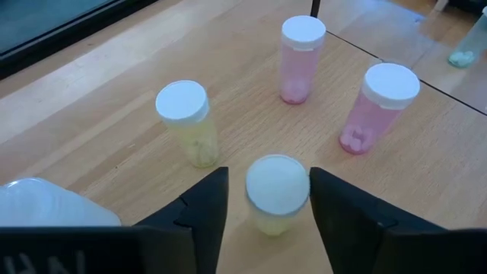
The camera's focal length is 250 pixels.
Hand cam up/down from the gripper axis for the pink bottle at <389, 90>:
up
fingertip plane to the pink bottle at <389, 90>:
28 mm
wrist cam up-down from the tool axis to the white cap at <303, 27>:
up 68 mm
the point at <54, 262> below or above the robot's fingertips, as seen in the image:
below
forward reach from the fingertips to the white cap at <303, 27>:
70 mm
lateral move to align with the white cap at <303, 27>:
right 25 mm
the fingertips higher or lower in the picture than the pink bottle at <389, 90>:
lower
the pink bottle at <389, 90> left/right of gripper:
right
